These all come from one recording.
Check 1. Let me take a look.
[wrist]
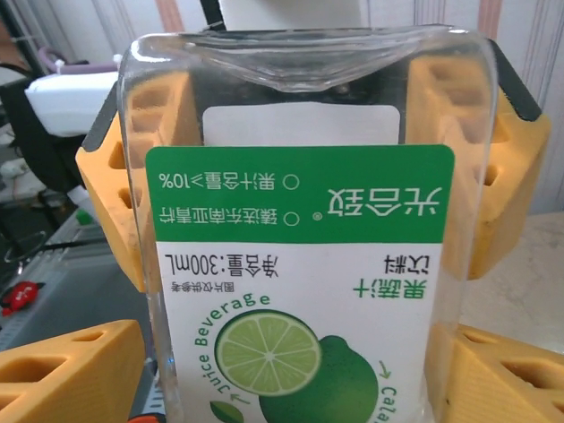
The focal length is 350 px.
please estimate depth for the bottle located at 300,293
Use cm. Depth: 6.7 cm.
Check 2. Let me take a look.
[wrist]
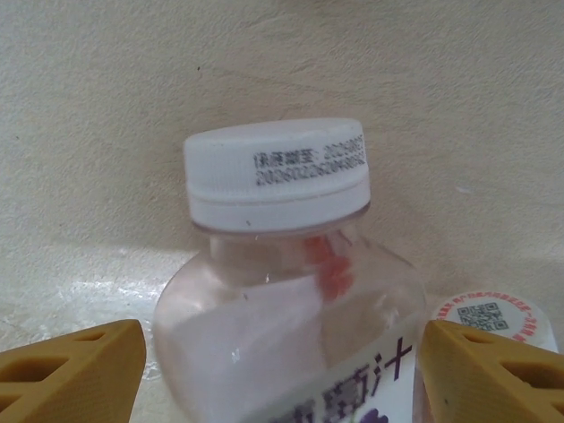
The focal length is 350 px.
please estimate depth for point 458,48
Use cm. Roughly 10.3 cm from the viewpoint.
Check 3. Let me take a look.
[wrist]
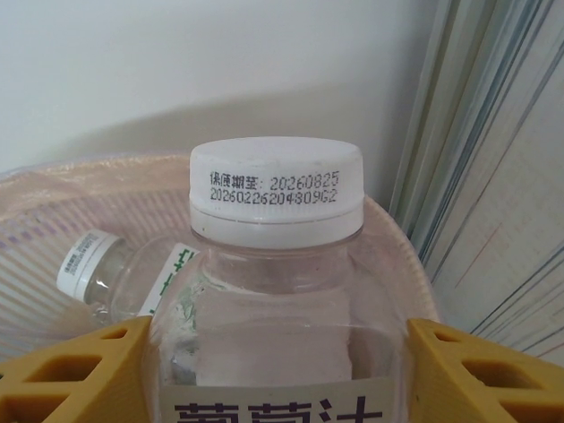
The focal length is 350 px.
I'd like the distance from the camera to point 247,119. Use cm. The camera is 32.8 cm from point 247,119.
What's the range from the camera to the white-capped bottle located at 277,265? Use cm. Depth: 7.3 cm.
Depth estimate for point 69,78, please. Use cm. Roughly 25.5 cm from the viewpoint.
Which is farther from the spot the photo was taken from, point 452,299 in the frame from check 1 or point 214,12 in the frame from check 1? The more distant is point 214,12 in the frame from check 1.
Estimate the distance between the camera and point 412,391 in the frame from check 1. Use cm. That's 7.4 cm.
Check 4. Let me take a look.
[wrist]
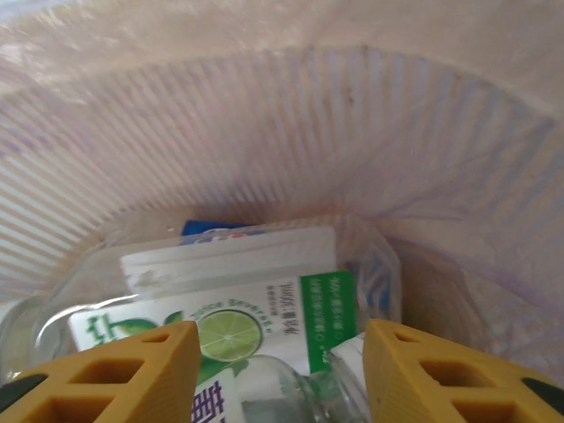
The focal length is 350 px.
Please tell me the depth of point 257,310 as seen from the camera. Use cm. Maybe 12.7 cm.
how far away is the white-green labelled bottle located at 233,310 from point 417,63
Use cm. That's roughly 9.7 cm.
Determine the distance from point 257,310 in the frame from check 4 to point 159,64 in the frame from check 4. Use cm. That's roughly 8.7 cm.
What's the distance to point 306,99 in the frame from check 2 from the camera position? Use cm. The depth is 10.6 cm.
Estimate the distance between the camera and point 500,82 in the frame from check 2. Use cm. About 10.6 cm from the camera.
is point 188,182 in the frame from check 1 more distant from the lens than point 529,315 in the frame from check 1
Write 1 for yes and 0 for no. 0
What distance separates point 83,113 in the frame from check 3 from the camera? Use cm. About 28.0 cm from the camera.
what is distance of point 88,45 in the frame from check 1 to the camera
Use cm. Its depth is about 61.5 cm.
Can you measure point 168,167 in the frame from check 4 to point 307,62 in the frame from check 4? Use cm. Close to 8.0 cm.
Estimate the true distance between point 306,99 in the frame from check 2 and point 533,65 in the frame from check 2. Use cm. My estimate is 6.8 cm.
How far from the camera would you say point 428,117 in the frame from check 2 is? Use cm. I'd estimate 10.8 cm.
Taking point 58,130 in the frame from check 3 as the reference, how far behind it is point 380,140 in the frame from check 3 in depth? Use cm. About 11.5 cm.
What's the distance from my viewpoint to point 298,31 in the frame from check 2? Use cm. Roughly 10.0 cm.
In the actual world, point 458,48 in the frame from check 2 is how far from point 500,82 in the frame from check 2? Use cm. 1.7 cm
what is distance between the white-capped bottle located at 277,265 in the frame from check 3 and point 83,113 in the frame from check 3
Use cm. approx 27.5 cm
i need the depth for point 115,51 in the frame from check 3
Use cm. Approximately 25.0 cm.
